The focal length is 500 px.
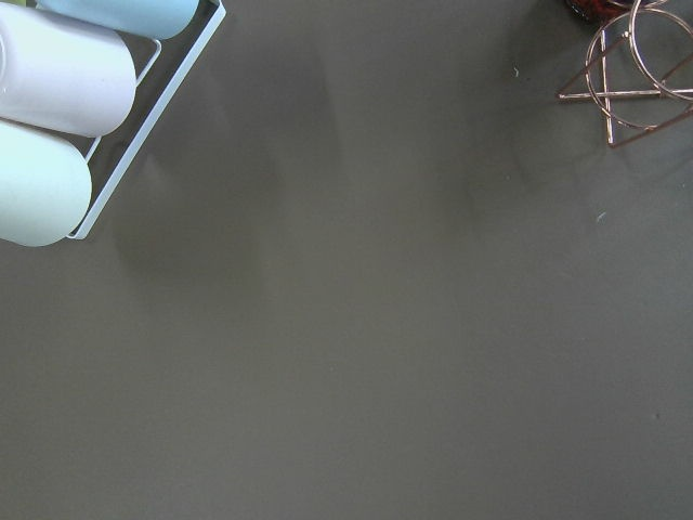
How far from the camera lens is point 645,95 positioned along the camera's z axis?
0.414 m

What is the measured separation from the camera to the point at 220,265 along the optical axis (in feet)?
1.362

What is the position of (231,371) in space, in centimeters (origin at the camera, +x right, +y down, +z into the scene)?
(-9.5, 8.9, 41.4)

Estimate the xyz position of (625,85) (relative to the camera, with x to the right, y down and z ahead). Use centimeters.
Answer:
(23.0, -14.7, 41.5)

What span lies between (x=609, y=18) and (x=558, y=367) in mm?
281

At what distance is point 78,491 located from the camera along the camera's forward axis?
0.413m

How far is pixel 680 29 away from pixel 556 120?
0.130m

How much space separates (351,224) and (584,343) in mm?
214

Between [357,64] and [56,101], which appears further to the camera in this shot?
[357,64]

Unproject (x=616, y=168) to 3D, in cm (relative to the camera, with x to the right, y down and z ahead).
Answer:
(22.2, -7.8, 41.4)

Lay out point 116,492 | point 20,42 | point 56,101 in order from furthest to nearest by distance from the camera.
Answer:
point 116,492
point 56,101
point 20,42

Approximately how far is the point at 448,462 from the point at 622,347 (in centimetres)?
17.0

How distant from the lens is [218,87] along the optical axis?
41.7cm

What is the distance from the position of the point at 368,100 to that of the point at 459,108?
7.5cm

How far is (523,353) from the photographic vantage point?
16.22 inches

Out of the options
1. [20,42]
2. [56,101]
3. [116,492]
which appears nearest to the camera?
[20,42]

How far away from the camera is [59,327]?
415 mm

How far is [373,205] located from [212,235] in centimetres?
13.4

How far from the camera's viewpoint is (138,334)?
1.361ft

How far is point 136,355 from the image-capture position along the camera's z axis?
41.5cm

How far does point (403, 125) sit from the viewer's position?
16.36 inches

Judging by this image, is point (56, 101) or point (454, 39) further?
point (454, 39)
